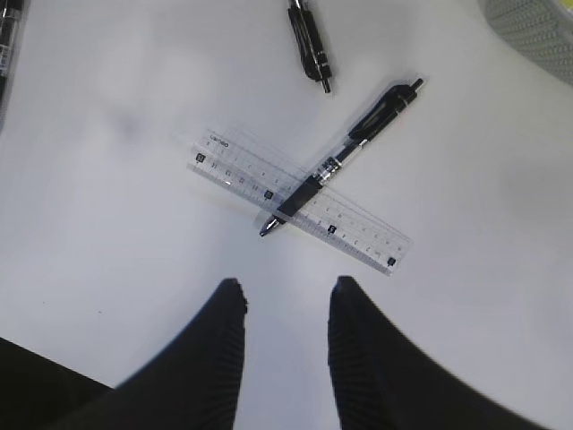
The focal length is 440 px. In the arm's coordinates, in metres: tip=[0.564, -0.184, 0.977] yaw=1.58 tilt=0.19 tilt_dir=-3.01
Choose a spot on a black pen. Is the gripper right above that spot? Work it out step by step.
Black pen: pixel (398, 96)
Where the gripper would land: (285, 171)
Offset right in the picture ≈ 0.073 m
Offset up in the picture ≈ 0.049 m
Picture right, in the arm's axes = (cos(yaw), sin(yaw)) = (cos(1.58), sin(1.58)) = (-0.009, 1.000)
Picture up, in the arm's axes = (-sin(yaw), cos(yaw)) = (-1.000, -0.009)
Move = offset right × picture right + offset up × picture up = 0.073 × (-0.009, 1.000) + 0.049 × (-1.000, -0.009) = (-0.050, 0.073) m
Target = tip + move = (0.564, -0.184) + (-0.050, 0.073) = (0.514, -0.111) m
Length of the move = √((-0.050)² + 0.073²) = 0.088 m
Lined up (within 0.02 m)? 0.088 ≥ 0.02, so no
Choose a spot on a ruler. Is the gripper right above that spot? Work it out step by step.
Ruler: pixel (231, 163)
Where the gripper would land: (285, 171)
Offset right in the picture ≈ -0.036 m
Offset up in the picture ≈ 0.005 m
Picture right, in the arm's axes = (cos(yaw), sin(yaw)) = (cos(1.58), sin(1.58)) = (-0.009, 1.000)
Picture up, in the arm's axes = (-sin(yaw), cos(yaw)) = (-1.000, -0.009)
Move = offset right × picture right + offset up × picture up = -0.036 × (-0.009, 1.000) + 0.005 × (-1.000, -0.009) = (-0.005, -0.036) m
Target = tip + move = (0.564, -0.184) + (-0.005, -0.036) = (0.559, -0.220) m
Length of the move = √((-0.005)² + (-0.036)²) = 0.036 m
Lined up (within 0.02 m)? 0.036 ≥ 0.02, so no
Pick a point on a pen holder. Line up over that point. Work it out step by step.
Pen holder: pixel (535, 27)
Where the gripper would land: (285, 171)
Offset right in the picture ≈ 0.129 m
Offset up in the picture ≈ 0.084 m
Picture right, in the arm's axes = (cos(yaw), sin(yaw)) = (cos(1.58), sin(1.58)) = (-0.009, 1.000)
Picture up, in the arm's axes = (-sin(yaw), cos(yaw)) = (-1.000, -0.009)
Move = offset right × picture right + offset up × picture up = 0.129 × (-0.009, 1.000) + 0.084 × (-1.000, -0.009) = (-0.085, 0.128) m
Target = tip + move = (0.564, -0.184) + (-0.085, 0.128) = (0.479, -0.056) m
Length of the move = √((-0.085)² + 0.128²) = 0.154 m
Lined up already (within 0.02 m)? 0.154 ≥ 0.02, so no
